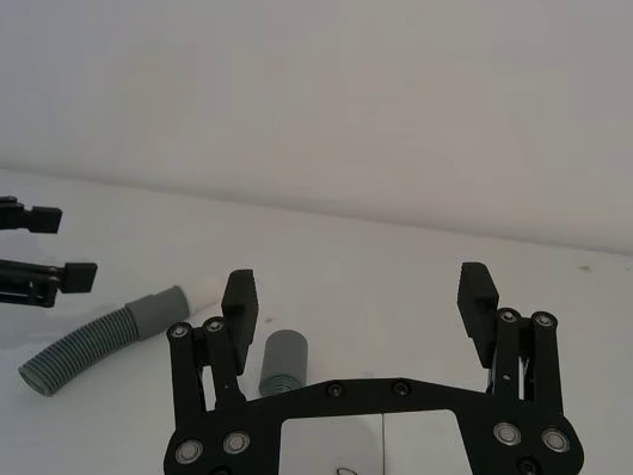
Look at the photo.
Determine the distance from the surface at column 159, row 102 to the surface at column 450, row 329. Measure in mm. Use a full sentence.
The distance of the surface at column 159, row 102 from the surface at column 450, row 329 is about 369 mm.

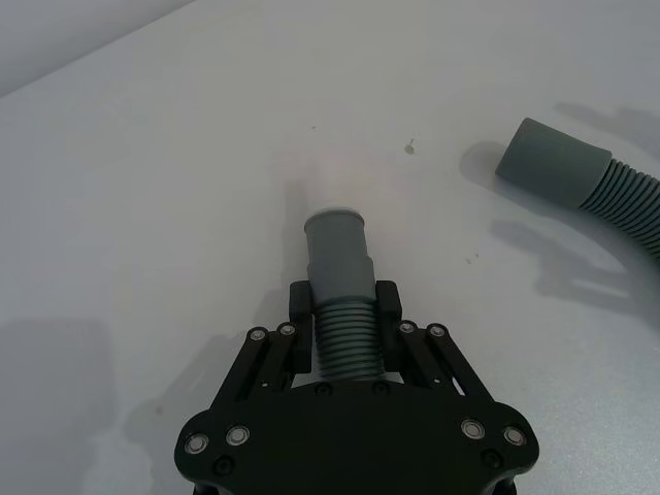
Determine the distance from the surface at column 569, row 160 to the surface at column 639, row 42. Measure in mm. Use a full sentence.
The distance of the surface at column 569, row 160 from the surface at column 639, row 42 is about 177 mm.

